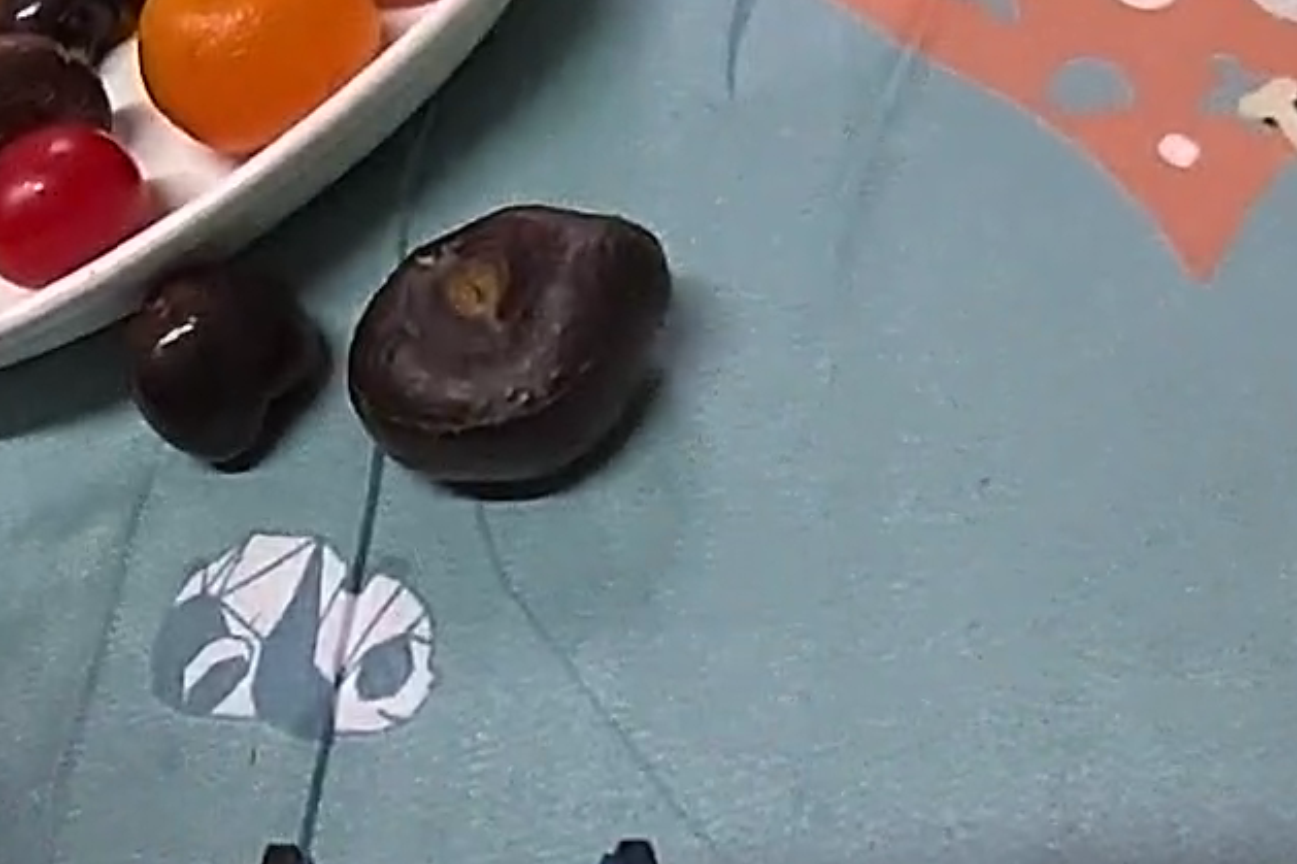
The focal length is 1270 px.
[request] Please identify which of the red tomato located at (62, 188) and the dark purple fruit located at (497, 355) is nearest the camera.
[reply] The dark purple fruit.
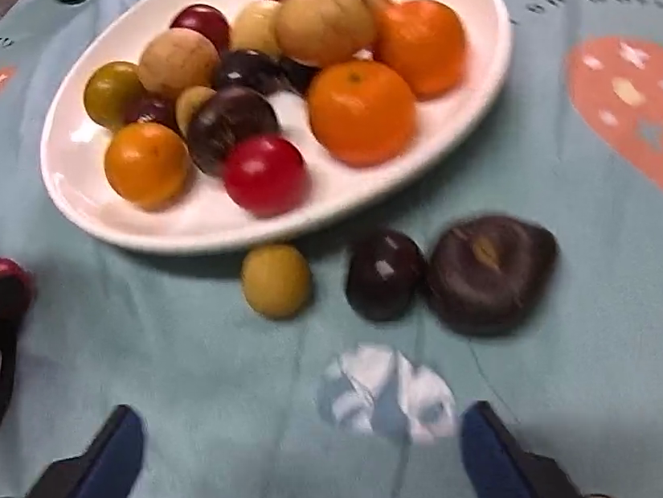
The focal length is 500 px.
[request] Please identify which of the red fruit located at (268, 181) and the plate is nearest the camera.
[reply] The red fruit.
